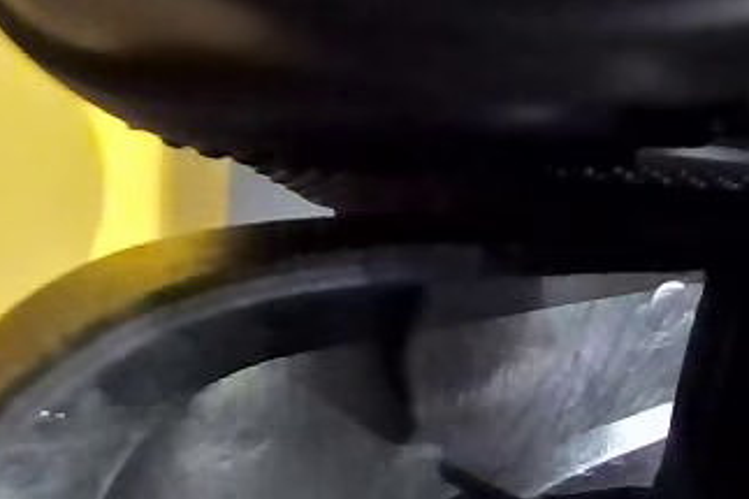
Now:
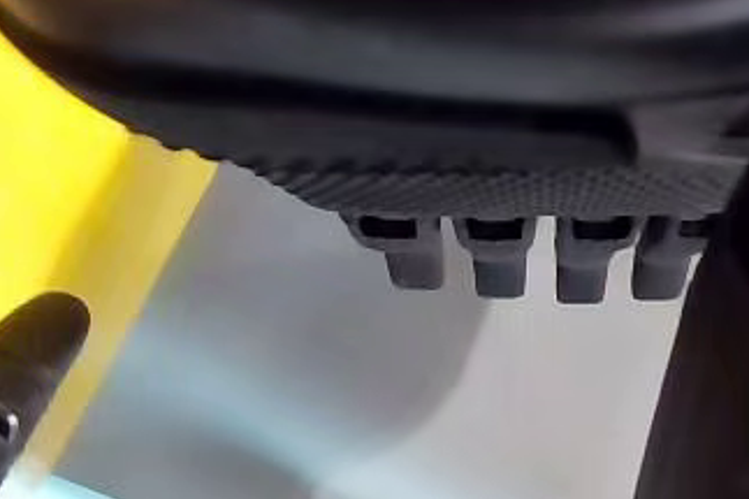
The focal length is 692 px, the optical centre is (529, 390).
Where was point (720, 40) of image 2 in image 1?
on the gripper
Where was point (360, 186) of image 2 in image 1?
on the gripper
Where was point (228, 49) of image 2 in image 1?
on the gripper
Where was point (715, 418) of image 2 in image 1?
on the gripper
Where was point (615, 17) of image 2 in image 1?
on the gripper
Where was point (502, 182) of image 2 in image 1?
on the gripper
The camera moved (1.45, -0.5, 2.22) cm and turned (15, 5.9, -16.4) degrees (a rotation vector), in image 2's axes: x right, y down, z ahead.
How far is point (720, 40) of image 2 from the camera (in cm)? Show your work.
Match in image 1: it moves with the camera, so can't triangulate
Estimated depth: about 4.8 cm
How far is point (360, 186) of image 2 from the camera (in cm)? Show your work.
Match in image 1: it moves with the camera, so can't triangulate
Estimated depth: about 7.4 cm
